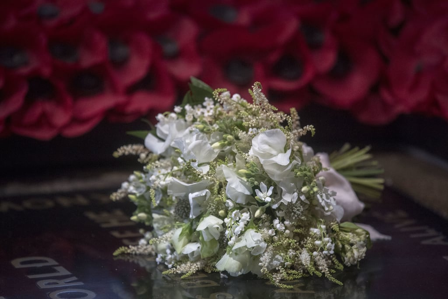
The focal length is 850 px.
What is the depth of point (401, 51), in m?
1.031
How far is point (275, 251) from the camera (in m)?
0.679
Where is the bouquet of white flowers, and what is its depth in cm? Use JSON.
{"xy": [243, 190], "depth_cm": 66.7}
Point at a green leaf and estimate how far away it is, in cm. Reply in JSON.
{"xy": [197, 92], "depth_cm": 74.8}
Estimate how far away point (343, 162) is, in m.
0.821
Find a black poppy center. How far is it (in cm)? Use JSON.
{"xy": [87, 85], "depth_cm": 97.5}
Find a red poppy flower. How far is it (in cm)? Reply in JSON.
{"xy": [126, 48], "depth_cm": 98.2}
